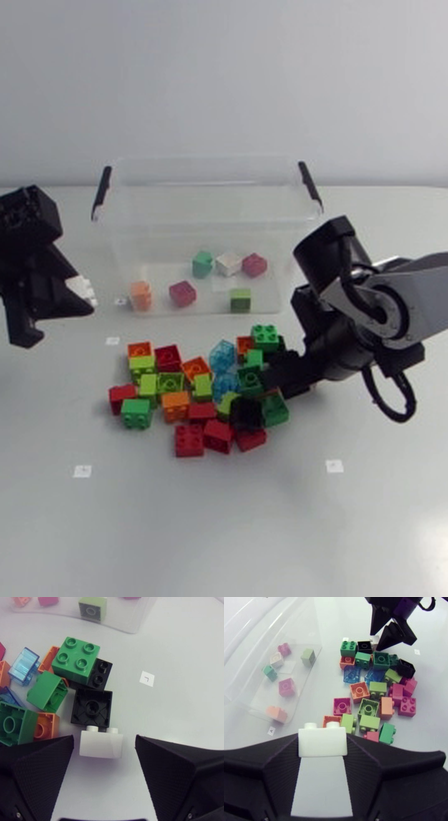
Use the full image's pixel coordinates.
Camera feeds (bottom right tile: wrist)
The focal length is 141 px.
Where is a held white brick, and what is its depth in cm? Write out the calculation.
Pixel: (322, 739)
Edge pixels: (322, 727), (322, 756)
Apparent size = 756 − 727 = 29 px
Real size ≈ 2.0 cm
Distance = focal length × real size / apparent size = 141 × 2.0 / 29 = 9.7 cm
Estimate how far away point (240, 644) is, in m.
0.28
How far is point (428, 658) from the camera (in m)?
0.27
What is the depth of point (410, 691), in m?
0.22
